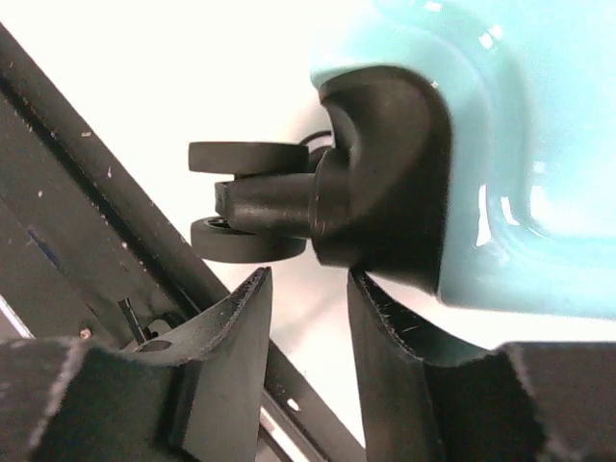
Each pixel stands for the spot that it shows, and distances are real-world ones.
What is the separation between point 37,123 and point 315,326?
30.4cm

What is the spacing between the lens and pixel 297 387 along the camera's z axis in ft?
1.01

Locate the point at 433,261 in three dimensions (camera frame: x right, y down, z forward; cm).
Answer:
(4.0, 1.0, 12.0)

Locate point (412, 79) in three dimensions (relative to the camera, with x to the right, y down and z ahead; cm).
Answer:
(3.0, -4.4, 11.0)

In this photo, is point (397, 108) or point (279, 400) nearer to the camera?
point (397, 108)

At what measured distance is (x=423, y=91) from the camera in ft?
0.36

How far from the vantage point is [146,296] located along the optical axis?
1.023 feet

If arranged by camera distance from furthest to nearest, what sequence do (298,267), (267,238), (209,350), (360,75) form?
(298,267), (267,238), (360,75), (209,350)

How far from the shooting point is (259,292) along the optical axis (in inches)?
4.52

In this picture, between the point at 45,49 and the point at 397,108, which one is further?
the point at 45,49

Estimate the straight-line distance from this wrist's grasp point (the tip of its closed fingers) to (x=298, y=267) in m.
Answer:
0.15

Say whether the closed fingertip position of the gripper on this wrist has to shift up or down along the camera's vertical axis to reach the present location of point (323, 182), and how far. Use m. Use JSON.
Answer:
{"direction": "up", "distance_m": 0.034}

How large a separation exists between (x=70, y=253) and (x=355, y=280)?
29.7 cm

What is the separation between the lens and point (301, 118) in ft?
0.98

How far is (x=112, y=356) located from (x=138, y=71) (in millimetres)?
339

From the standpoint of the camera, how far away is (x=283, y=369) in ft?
1.01

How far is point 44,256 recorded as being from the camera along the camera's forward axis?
1.069ft

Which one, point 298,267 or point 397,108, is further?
point 298,267

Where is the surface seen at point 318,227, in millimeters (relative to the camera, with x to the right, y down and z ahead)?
(3, -1, 139)

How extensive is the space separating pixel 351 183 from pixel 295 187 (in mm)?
25

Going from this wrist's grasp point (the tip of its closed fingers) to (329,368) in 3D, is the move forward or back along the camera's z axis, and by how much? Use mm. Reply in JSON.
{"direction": "forward", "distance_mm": 150}

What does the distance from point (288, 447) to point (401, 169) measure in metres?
0.27

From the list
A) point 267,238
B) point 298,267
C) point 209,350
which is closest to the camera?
point 209,350

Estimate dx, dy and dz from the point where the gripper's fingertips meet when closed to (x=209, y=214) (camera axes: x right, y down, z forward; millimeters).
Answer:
(-81, -29, 161)

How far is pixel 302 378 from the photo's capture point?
305 millimetres

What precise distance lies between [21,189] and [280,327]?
260mm

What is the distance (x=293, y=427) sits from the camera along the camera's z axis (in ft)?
1.00
